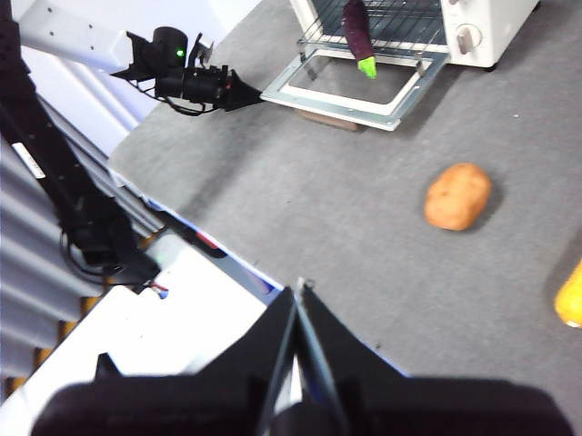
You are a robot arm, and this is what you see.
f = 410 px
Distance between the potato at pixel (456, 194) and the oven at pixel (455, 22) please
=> I get 0.258 metres.
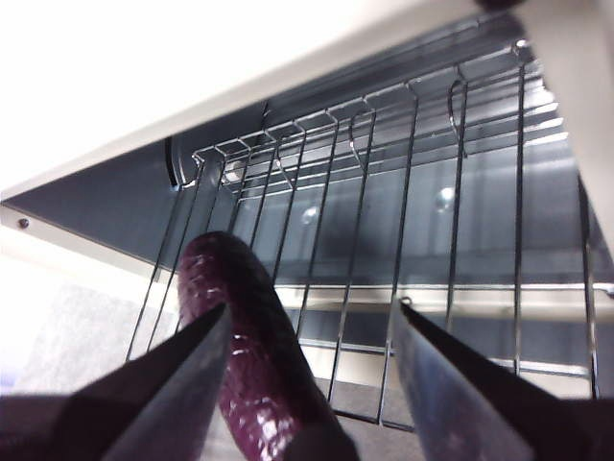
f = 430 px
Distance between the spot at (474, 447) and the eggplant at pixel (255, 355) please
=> I get 0.091 metres.
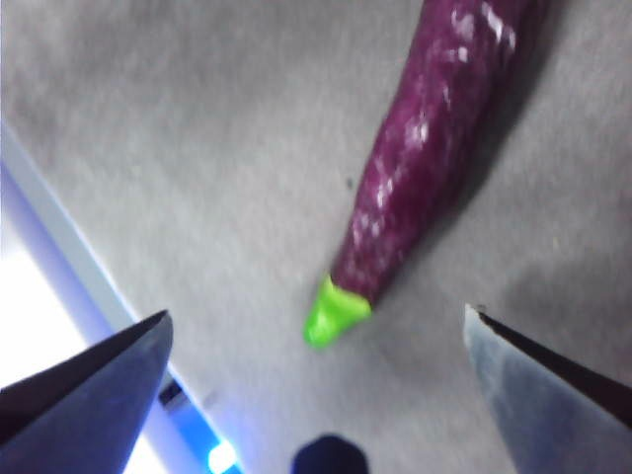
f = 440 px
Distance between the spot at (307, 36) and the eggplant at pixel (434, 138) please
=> I get 0.081 metres.
